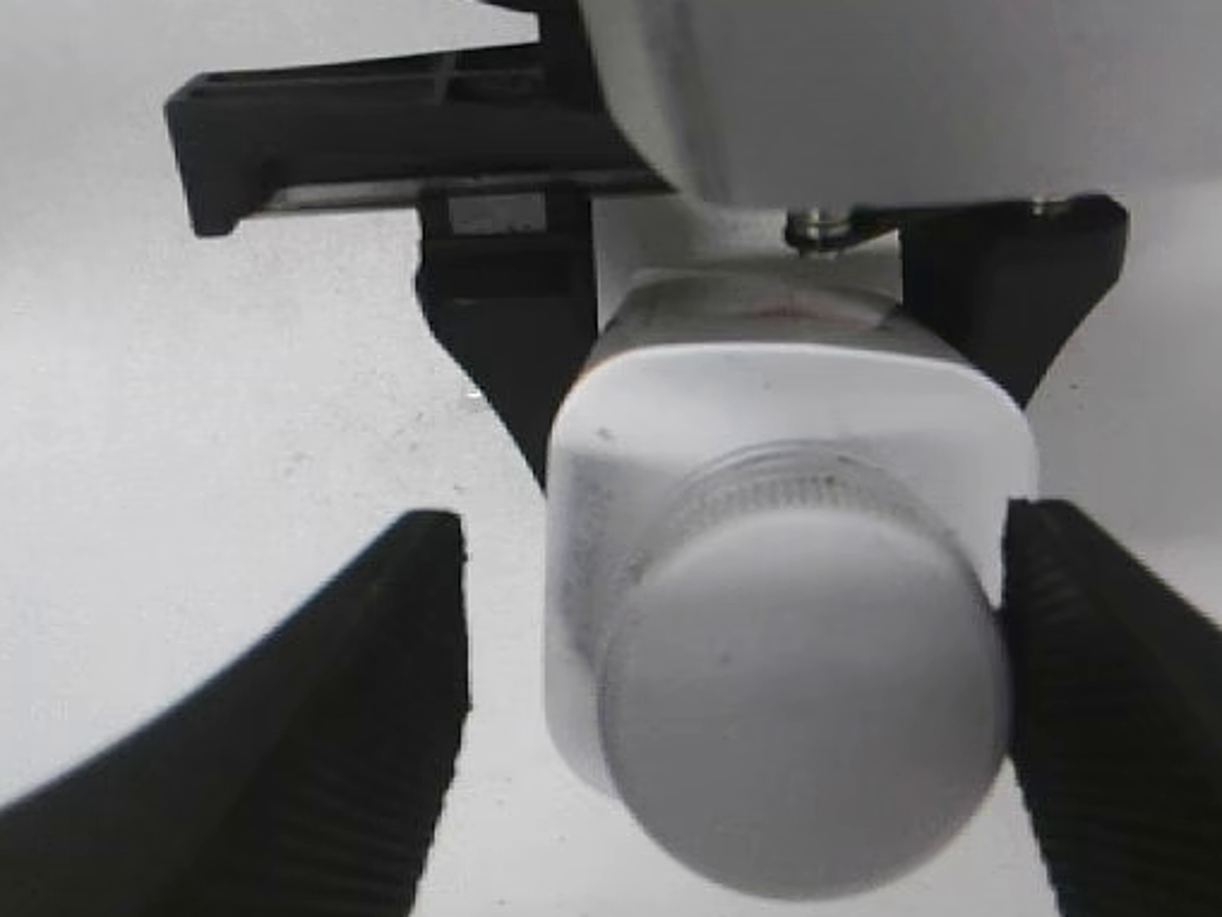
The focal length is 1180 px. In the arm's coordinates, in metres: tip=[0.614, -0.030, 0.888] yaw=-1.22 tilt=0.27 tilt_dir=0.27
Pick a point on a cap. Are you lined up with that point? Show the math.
Cap: pixel (800, 716)
Spot straight below the gripper: (737, 596)
Offset right in the picture: about 0.005 m
Offset up in the picture: about -0.005 m
Picture right, in the arm's axes = (cos(yaw), sin(yaw)) = (cos(-1.22), sin(-1.22)) = (0.344, -0.939)
Picture up, in the arm's axes = (-sin(yaw), cos(yaw)) = (0.939, 0.344)
Move = offset right * picture right + offset up * picture up = 0.005 * (0.344, -0.939) + (-0.005) * (0.939, 0.344) = (-0.003, -0.006) m
Target = tip + move = (0.614, -0.030) + (-0.003, -0.006) = (0.611, -0.036) m
Distance to move = sqrt((-0.003)^2 + (-0.006)^2) = 0.007 m
Lined up (within 0.02 m)? 0.007 < 0.02, so yes
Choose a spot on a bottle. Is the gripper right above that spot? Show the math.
Bottle: pixel (791, 418)
Spot straight below the gripper: (737, 596)
Offset right in the picture: about 0.006 m
Offset up in the picture: about 0.017 m
Picture right, in the arm's axes = (cos(yaw), sin(yaw)) = (cos(-1.22), sin(-1.22)) = (0.344, -0.939)
Picture up, in the arm's axes = (-sin(yaw), cos(yaw)) = (0.939, 0.344)
Move = offset right * picture right + offset up * picture up = 0.006 * (0.344, -0.939) + 0.017 * (0.939, 0.344) = (0.018, 0.000) m
Target = tip + move = (0.614, -0.030) + (0.018, 0.000) = (0.632, -0.030) m
Distance to move = sqrt(0.018^2 + 0.000^2) = 0.018 m
Lined up (within 0.02 m)? 0.018 < 0.02, so yes
